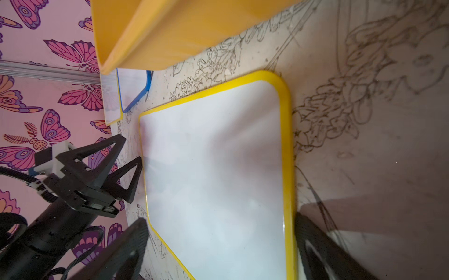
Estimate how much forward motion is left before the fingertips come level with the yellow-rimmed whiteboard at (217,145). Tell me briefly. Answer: 6.2 centimetres in the pointing direction.
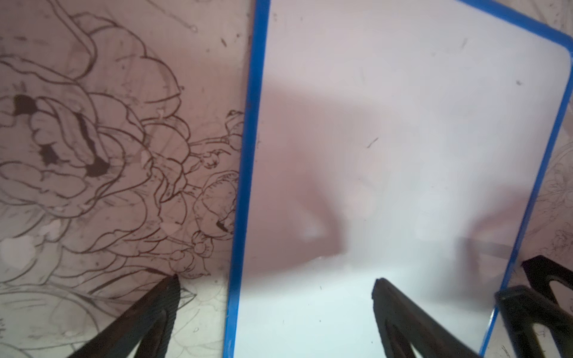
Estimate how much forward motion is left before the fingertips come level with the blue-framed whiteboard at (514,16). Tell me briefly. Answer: 7.6 centimetres in the pointing direction.
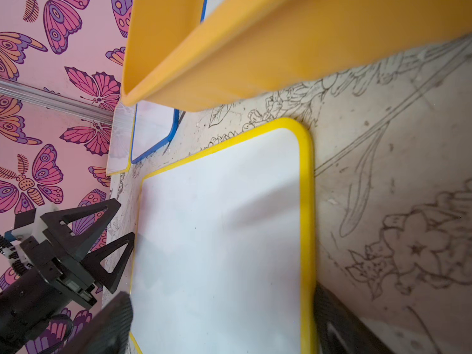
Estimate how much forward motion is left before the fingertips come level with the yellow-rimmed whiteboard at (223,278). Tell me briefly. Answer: 4.5 centimetres in the pointing direction.
